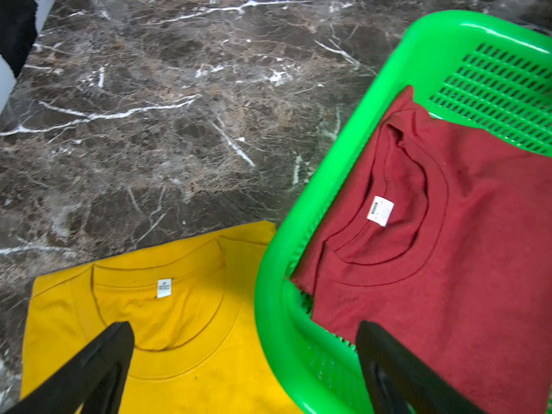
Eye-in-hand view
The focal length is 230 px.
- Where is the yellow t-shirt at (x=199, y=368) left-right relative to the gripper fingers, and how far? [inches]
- 1.6 in to the left.
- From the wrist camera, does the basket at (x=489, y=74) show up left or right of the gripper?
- Right.
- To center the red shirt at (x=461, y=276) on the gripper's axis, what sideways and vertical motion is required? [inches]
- 7.9 in to the right; 2.6 in down.
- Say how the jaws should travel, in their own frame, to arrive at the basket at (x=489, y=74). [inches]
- 10.1 in to the right; 3.5 in up; 8.2 in forward.
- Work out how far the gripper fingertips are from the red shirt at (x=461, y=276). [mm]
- ~232 mm.
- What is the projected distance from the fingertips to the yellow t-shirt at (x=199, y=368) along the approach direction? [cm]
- ~6.2 cm.
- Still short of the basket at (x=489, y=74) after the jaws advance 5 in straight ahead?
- Yes.
